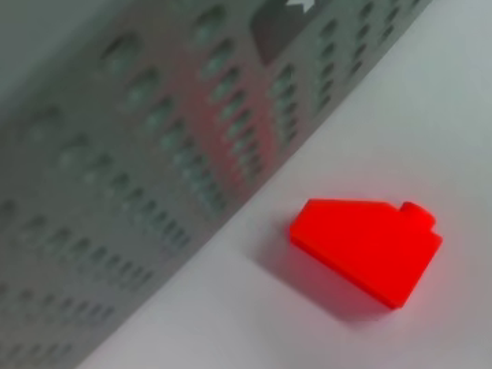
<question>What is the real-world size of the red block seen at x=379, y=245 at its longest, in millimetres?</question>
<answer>The longest side of the red block seen at x=379, y=245 is approximately 29 millimetres.</answer>
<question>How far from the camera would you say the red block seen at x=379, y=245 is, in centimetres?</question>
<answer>The distance from the camera to the red block seen at x=379, y=245 is 19.3 centimetres.</answer>
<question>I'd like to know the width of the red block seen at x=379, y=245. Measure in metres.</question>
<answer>From the image, the width of the red block seen at x=379, y=245 is estimated at 0.020 metres.</answer>
